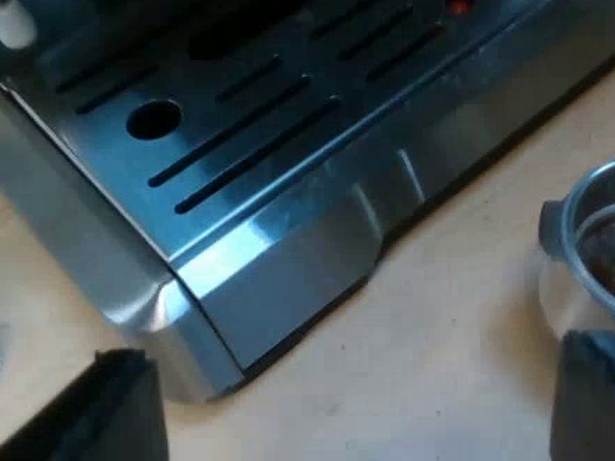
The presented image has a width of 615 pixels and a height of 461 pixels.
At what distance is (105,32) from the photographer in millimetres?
321

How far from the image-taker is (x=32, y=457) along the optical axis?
0.088m

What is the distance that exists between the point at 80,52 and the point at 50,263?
0.082 meters

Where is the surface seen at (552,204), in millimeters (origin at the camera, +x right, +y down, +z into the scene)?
(70, -8, 241)

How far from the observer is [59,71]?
0.311 m

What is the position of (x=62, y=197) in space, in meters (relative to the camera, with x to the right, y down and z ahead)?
(-0.079, -0.011, 0.277)

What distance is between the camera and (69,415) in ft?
0.315

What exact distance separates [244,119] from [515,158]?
11.2cm

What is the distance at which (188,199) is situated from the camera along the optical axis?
266 millimetres

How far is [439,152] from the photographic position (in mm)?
282

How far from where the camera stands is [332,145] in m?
0.270

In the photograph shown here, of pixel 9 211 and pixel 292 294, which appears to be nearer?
pixel 292 294

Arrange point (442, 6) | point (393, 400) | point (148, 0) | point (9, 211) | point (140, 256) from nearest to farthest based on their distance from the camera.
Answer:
1. point (140, 256)
2. point (393, 400)
3. point (442, 6)
4. point (148, 0)
5. point (9, 211)

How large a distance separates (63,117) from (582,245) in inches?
7.00

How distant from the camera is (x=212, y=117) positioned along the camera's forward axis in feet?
0.936

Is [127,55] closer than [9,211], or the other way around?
[127,55]

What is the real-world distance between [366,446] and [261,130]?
0.107m

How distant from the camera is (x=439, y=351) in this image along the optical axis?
0.284 meters

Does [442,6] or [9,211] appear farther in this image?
[9,211]

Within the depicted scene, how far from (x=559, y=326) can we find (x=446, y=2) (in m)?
0.133

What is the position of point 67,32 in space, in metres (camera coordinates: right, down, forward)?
(-0.088, -0.073, 0.316)

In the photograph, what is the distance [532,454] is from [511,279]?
63mm

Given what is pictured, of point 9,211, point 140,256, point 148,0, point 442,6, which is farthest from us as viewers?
point 9,211
